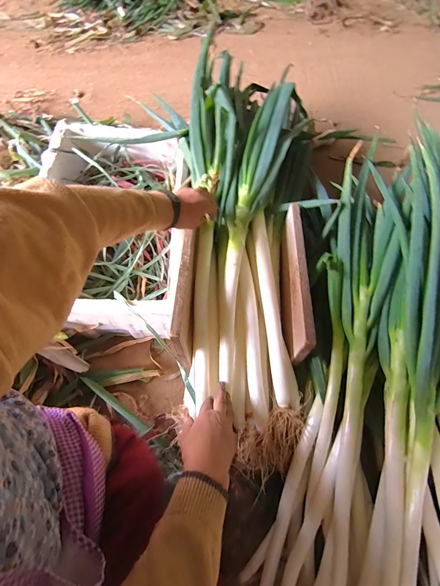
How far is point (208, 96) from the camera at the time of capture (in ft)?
2.148

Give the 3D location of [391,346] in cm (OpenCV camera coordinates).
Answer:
(28.8, 9.0, 47.0)

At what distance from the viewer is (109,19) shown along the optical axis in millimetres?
1444

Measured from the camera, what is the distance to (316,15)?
5.187 ft

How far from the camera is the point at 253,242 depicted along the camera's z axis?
58.8cm

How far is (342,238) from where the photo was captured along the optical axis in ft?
1.921

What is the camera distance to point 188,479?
313 millimetres

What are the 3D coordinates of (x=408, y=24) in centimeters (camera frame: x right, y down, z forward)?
(109.6, -156.0, 162.5)

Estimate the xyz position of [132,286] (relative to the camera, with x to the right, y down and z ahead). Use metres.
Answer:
(-0.221, -0.015, 0.702)

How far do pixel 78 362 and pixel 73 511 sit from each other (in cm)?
42.8

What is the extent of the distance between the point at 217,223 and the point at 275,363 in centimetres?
32.0

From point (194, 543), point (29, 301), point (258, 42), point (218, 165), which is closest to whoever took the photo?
point (29, 301)

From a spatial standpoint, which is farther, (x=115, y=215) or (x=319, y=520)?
(x=319, y=520)

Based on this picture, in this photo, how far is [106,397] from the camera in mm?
650

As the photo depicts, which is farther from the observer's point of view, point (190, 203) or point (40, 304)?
point (190, 203)

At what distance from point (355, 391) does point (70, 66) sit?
1.752 m

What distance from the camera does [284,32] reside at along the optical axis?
5.053 ft

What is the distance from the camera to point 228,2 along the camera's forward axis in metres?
1.643

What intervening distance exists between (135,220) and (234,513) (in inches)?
25.04

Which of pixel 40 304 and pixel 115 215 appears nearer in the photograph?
pixel 40 304

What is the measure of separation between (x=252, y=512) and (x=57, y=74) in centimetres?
181.4

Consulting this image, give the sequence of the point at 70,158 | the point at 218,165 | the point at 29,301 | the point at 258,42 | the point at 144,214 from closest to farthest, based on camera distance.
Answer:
the point at 29,301
the point at 144,214
the point at 218,165
the point at 70,158
the point at 258,42

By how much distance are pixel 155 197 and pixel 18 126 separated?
961 millimetres
